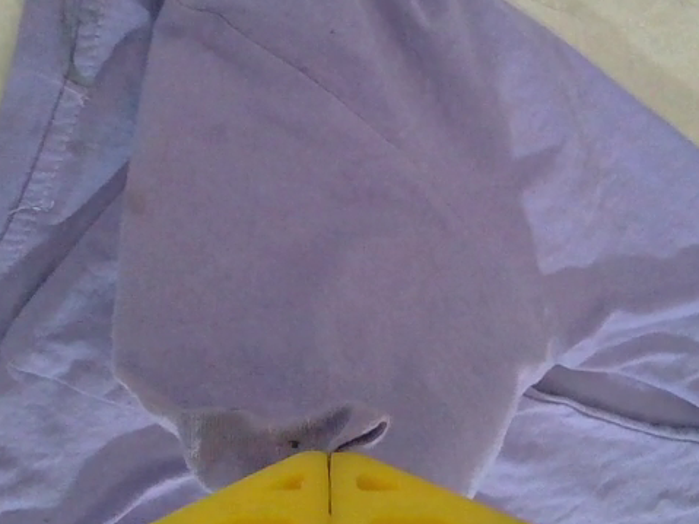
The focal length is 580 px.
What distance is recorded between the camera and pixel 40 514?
0.647 ft

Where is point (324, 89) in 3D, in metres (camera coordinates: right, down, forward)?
(-0.008, -0.057, 0.192)

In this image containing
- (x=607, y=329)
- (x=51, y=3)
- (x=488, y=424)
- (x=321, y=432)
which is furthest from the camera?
(x=607, y=329)

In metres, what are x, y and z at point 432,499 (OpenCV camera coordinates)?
(0.011, 0.030, 0.073)

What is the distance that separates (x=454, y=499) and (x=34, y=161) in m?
0.16

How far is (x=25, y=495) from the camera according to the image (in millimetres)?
194

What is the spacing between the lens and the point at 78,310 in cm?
18.8

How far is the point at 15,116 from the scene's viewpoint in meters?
0.17

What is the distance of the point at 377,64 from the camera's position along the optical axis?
195 millimetres

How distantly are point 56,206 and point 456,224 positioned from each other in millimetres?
142

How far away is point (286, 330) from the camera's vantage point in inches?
7.31

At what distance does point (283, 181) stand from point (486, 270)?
93 millimetres

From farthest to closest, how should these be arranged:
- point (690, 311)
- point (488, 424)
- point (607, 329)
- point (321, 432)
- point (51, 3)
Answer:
point (690, 311) → point (607, 329) → point (488, 424) → point (51, 3) → point (321, 432)

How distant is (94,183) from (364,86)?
9.5 cm

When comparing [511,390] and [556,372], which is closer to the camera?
[511,390]

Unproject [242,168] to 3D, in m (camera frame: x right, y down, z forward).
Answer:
(-0.034, -0.030, 0.183)

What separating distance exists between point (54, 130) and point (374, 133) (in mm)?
104

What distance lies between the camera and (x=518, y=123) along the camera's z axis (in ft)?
0.75

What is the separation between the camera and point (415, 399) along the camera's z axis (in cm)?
20.1

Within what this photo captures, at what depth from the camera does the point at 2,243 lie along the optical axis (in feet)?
0.57

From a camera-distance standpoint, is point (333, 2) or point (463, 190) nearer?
point (333, 2)

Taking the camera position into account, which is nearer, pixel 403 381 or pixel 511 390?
pixel 403 381

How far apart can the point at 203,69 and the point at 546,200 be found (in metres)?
0.15
